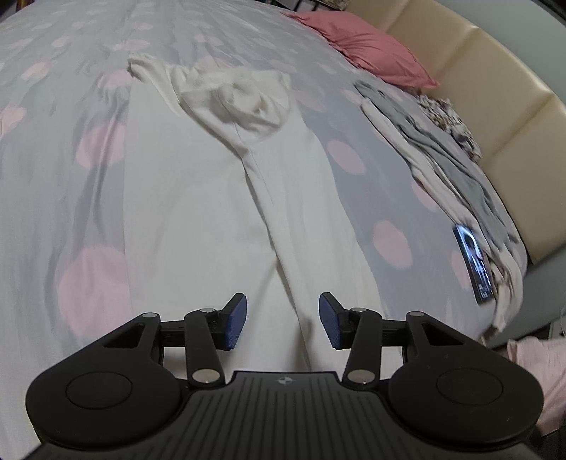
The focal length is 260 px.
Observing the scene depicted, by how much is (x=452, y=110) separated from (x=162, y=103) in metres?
1.139

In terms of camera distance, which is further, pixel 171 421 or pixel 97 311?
pixel 97 311

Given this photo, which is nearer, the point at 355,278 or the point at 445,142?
the point at 355,278

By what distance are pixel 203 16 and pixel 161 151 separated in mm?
674

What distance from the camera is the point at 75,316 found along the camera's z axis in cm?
13.8

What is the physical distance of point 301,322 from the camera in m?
0.212

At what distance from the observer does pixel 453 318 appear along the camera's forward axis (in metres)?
0.316

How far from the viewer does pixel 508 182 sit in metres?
0.783

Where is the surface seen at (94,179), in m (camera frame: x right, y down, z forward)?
(-0.175, -0.052, 0.192)

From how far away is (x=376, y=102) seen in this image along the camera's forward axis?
584mm

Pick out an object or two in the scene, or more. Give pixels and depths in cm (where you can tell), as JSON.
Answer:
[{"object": "lit phone", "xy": [474, 262], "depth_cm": 40.6}, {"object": "beige padded headboard", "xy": [495, 88]}, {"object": "white garment", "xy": [198, 219], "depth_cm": 22.3}, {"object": "pink pillow", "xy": [361, 39], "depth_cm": 85.4}]

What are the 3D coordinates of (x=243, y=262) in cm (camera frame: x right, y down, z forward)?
(-3.5, 2.2, 22.1)

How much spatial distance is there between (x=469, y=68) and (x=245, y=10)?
3.352 feet

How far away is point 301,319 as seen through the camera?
8.38 inches

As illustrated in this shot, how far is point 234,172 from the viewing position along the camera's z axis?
10.60 inches

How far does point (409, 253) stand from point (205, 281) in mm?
270

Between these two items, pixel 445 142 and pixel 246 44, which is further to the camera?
pixel 445 142

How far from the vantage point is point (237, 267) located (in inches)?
8.49
